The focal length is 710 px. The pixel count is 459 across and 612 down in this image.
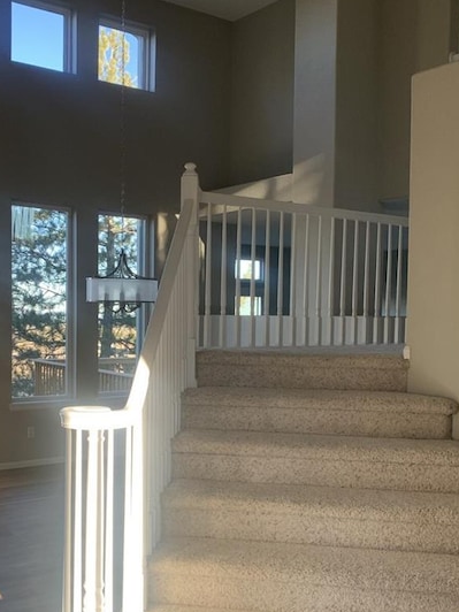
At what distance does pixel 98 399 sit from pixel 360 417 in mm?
4721

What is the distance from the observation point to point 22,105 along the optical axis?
291 inches

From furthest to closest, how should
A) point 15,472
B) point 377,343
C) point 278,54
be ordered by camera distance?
point 278,54
point 15,472
point 377,343

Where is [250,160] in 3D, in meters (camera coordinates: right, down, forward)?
(0.25, -1.79, 8.98)

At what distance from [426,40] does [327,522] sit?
5440 mm

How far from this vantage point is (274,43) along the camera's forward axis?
8.73 metres

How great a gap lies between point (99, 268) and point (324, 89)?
3.02 m

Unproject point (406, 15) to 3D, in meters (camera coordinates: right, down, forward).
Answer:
(1.70, -2.79, 7.16)

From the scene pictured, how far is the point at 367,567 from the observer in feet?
8.93

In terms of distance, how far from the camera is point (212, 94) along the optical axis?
909 centimetres

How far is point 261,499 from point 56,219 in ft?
17.6

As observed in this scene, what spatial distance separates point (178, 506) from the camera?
3081 mm

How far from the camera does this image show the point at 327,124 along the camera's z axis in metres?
7.06

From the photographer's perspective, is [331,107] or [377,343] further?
[331,107]

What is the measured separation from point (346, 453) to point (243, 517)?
597 millimetres

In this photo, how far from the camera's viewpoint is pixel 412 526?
2926 mm

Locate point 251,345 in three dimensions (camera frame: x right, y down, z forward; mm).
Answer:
(142, 264, 4694)

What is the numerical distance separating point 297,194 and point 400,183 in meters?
1.02

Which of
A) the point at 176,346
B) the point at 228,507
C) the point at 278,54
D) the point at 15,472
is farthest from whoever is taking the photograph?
the point at 278,54

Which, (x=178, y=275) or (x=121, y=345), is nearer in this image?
(x=178, y=275)

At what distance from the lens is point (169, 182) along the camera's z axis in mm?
8527

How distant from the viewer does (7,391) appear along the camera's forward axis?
23.7 feet

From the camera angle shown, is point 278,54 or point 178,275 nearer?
point 178,275
